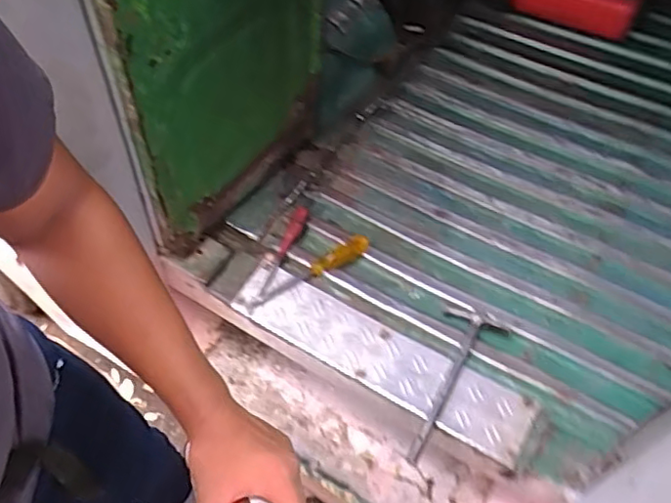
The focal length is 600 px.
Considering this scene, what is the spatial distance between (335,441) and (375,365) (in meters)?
0.22

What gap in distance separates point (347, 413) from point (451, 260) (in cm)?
31.9

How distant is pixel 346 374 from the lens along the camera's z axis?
34.88 inches

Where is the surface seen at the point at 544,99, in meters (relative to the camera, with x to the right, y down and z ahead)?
(0.403, -0.296, 1.211)

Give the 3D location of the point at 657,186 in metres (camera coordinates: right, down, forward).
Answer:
(0.557, -0.114, 1.102)

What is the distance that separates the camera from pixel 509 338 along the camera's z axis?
914 millimetres

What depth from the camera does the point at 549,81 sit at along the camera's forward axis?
123.6 cm

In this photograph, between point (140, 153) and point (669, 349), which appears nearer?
point (140, 153)

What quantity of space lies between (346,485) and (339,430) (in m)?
0.10

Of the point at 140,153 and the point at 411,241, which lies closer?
the point at 140,153

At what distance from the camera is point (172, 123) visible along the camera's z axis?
769mm

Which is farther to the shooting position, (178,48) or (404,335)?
(404,335)

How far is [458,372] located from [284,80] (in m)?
0.52

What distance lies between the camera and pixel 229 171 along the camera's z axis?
0.94 metres

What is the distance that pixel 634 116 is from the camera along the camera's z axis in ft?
3.90

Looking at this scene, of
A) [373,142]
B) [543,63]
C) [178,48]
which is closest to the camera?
[178,48]

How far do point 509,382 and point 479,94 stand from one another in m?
0.60

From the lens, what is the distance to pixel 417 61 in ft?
4.10

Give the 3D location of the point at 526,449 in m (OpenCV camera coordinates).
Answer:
(0.254, 0.265, 0.833)

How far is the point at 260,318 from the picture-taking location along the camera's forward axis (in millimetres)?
923

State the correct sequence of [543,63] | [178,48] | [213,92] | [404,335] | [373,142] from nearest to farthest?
[178,48] < [213,92] < [404,335] < [373,142] < [543,63]

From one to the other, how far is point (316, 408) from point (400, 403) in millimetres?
246

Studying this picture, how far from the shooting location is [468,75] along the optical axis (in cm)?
123.5
